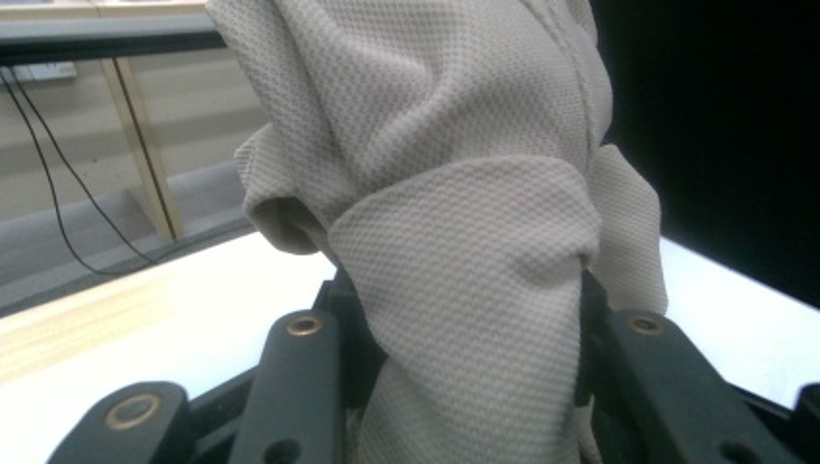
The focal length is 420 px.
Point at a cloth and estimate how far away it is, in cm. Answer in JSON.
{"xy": [428, 169], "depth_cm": 7.3}
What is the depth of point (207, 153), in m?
1.377
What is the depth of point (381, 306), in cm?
7.3
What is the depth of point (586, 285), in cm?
7.8
